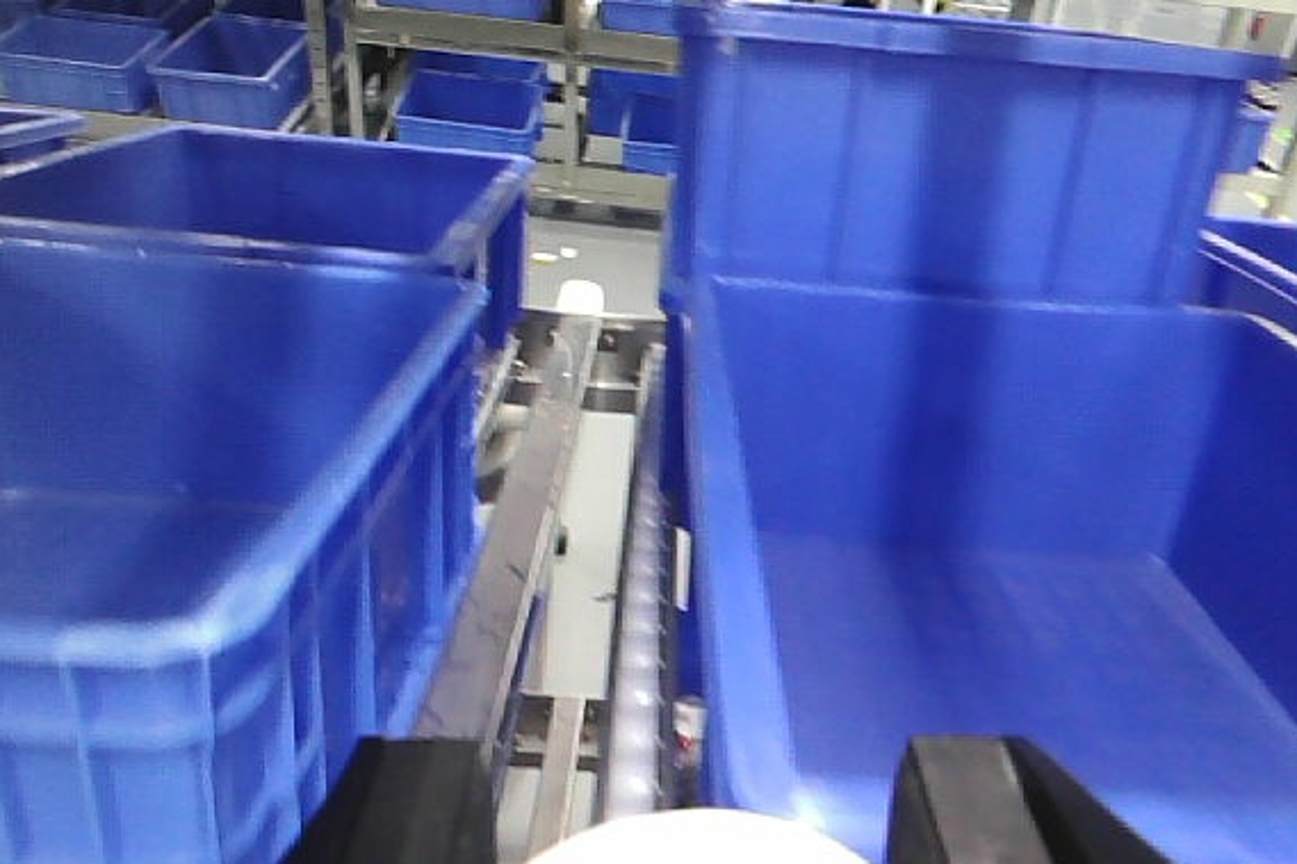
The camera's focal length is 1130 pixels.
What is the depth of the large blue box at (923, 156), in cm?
67.8
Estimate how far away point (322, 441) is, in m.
0.729
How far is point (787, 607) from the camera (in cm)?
67.4
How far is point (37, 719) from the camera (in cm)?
32.1
